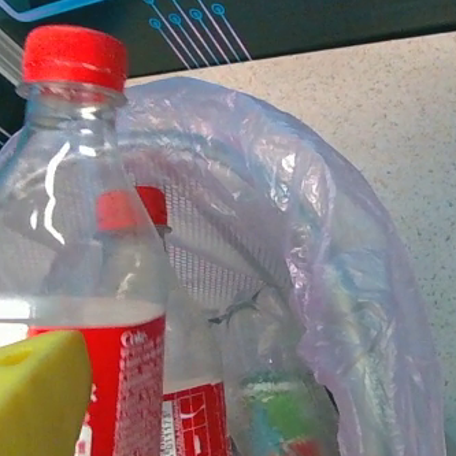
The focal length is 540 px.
(1) Would a gripper moving from the bin liner to the red-capped bottle near (55, 249) need to go leftward in the frame?
Solution: yes
(2) If this photo were rotated a quarter turn clockwise, would the bin liner end up above or below the red-capped bottle near (55, 249)?
Solution: below
